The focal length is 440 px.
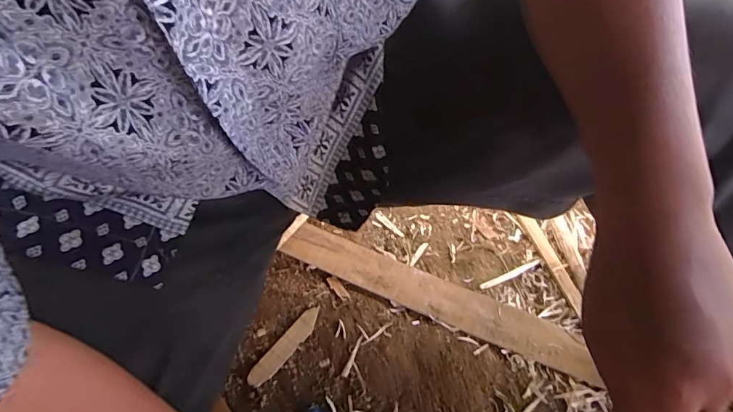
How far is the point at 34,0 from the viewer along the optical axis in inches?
6.27

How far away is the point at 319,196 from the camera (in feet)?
1.230

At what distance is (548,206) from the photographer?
37.7cm

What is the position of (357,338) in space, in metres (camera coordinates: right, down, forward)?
(-0.009, 0.154, 0.506)

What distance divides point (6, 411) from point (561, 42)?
0.349 m

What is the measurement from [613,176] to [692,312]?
3.20 inches

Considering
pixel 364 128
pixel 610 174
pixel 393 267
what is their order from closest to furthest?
pixel 610 174, pixel 364 128, pixel 393 267

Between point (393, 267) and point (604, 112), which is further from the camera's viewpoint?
point (393, 267)

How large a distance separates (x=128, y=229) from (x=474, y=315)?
391 millimetres

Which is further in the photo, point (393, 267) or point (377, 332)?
point (393, 267)

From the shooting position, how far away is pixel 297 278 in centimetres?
55.8

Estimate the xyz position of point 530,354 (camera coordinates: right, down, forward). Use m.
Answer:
(0.194, 0.176, 0.503)

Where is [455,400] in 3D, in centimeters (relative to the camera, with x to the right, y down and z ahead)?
(9.8, 21.1, 46.6)

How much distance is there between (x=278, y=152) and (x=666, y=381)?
9.93 inches

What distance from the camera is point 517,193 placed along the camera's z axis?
0.364 meters

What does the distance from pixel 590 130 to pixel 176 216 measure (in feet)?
0.920

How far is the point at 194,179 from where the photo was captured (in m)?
0.267

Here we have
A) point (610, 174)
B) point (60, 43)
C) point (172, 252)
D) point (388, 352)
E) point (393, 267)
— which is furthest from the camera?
point (393, 267)

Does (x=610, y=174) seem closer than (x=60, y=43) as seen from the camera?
No

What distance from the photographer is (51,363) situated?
0.219 metres

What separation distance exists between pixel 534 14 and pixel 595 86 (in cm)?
6.8

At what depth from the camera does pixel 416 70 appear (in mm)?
361

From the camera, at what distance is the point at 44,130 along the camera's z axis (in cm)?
17.3
